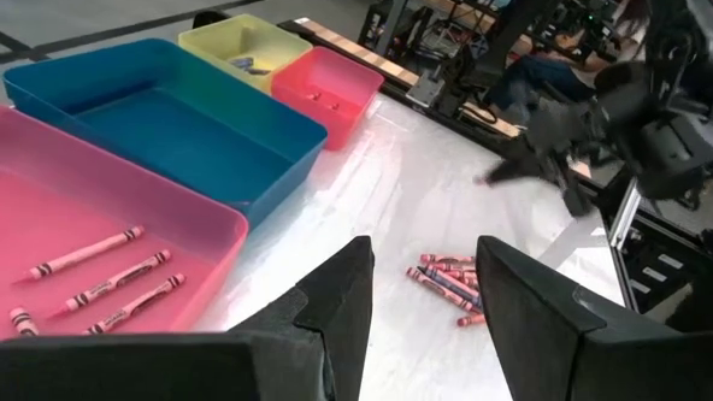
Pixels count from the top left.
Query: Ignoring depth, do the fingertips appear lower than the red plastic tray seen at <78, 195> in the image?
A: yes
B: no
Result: A
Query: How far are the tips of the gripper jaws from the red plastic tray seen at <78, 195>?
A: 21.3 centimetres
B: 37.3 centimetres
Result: B
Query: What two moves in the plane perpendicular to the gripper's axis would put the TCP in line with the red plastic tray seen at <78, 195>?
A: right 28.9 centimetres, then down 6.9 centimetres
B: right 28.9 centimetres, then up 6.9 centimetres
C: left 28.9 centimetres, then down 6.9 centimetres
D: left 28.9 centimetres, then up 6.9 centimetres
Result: C
